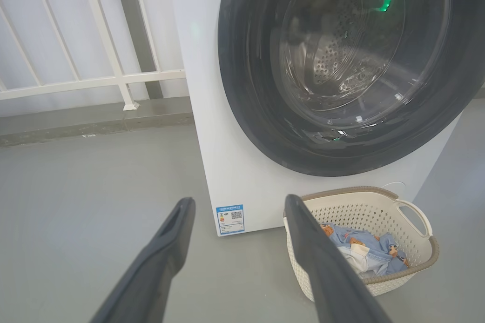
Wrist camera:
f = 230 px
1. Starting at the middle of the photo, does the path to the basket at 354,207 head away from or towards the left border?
away from
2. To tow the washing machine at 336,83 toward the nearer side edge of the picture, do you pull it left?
no
